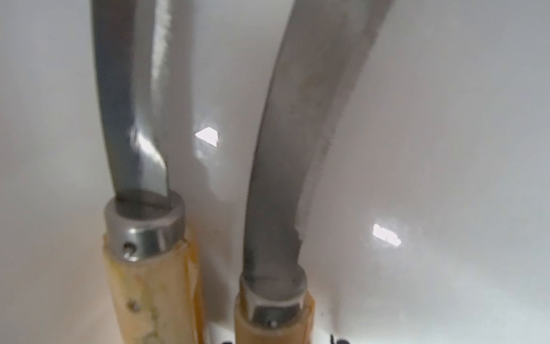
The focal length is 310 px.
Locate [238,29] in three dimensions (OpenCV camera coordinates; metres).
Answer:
(-0.007, -0.026, 0.061)

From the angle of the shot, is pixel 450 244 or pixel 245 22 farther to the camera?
pixel 450 244

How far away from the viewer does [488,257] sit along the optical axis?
0.088 m

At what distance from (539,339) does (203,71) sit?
0.419ft

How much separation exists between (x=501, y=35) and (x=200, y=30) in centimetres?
5.8

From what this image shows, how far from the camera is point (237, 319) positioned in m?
0.080

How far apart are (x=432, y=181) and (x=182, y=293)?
66 mm

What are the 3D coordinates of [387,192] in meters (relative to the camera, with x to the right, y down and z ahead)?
(0.028, 0.005, 0.080)

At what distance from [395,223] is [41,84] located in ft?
0.288

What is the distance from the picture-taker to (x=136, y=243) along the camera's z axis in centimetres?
6.8

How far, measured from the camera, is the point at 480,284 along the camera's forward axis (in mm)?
93

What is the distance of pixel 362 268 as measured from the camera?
0.301 ft

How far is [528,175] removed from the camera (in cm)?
7.5

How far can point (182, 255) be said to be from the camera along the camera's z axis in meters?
0.072

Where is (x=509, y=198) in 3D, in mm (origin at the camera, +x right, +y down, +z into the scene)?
(57, 6, 78)

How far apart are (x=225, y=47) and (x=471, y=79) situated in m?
0.051

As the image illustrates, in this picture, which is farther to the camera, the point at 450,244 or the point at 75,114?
the point at 450,244

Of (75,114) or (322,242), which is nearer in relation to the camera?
(75,114)

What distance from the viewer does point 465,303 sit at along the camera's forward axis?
97 mm

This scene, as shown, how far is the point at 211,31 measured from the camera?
0.201 ft

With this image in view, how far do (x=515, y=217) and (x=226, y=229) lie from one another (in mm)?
74
